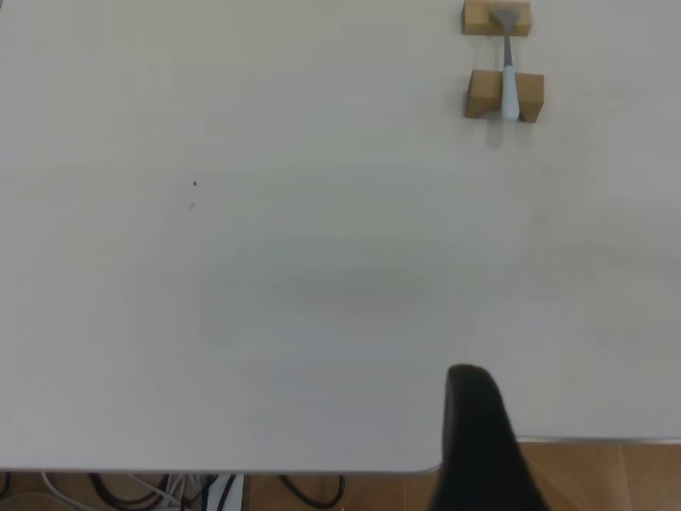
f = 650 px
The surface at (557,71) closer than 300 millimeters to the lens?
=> No.
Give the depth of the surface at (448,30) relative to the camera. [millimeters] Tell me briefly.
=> The surface at (448,30) sits about 625 millimeters away.
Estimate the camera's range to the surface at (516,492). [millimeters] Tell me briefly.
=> It's 84 millimeters away.
